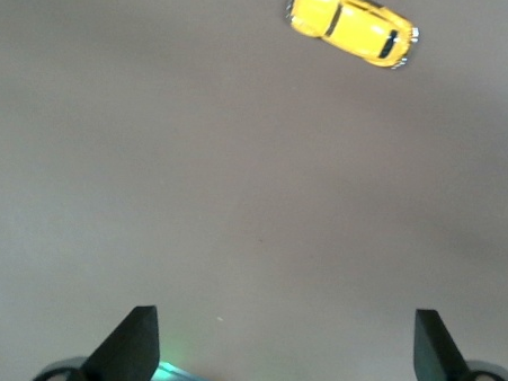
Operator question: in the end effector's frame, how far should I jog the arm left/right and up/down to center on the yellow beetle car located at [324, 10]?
1.7 cm to the right, 15.8 cm up.
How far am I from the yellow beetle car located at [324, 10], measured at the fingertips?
26.4 cm.
